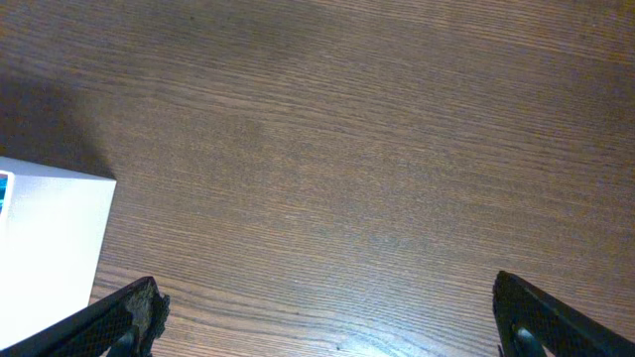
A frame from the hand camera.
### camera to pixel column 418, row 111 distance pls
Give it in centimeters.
It's about 27.1 centimeters away.

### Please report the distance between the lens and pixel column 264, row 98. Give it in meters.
It's about 0.266 meters away.

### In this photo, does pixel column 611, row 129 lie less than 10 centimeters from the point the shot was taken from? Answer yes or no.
no

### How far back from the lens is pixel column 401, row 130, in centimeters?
I'd estimate 26.9 centimeters.

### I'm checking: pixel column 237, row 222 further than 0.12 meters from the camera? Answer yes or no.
yes

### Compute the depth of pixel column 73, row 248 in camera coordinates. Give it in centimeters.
Roughly 22.0 centimeters.

